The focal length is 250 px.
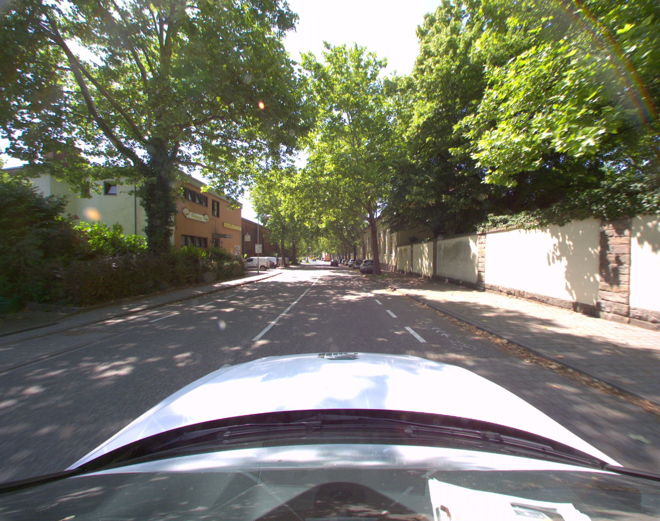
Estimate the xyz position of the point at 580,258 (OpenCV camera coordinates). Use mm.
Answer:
(6316, -3, 6336)

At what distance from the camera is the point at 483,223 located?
428 inches

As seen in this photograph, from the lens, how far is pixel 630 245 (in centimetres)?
520

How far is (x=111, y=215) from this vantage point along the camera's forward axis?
16542 millimetres

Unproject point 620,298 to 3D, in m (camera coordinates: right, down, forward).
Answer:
(6.18, 0.85, 5.35)

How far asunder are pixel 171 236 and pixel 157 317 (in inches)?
254

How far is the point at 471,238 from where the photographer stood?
1193 centimetres

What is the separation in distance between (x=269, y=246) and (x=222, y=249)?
33551 millimetres

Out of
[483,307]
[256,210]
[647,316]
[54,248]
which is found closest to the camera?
[647,316]

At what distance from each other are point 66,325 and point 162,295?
4129 mm

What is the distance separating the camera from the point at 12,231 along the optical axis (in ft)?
26.1

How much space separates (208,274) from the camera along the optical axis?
14.6 m

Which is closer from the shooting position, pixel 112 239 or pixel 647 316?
pixel 647 316

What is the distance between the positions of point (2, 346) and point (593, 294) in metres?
12.5

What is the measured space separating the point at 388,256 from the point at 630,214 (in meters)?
26.7

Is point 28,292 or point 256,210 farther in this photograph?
point 256,210

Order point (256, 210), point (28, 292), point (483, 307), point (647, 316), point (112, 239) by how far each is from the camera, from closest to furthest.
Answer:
point (647, 316) < point (483, 307) < point (28, 292) < point (112, 239) < point (256, 210)

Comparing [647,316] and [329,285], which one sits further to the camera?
[329,285]

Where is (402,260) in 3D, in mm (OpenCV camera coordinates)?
(6945, 126, 25279)

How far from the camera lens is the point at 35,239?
25.2 feet

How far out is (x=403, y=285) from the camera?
1356 centimetres

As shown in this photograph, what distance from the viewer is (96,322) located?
20.5ft

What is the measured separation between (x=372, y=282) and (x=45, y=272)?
14.7m
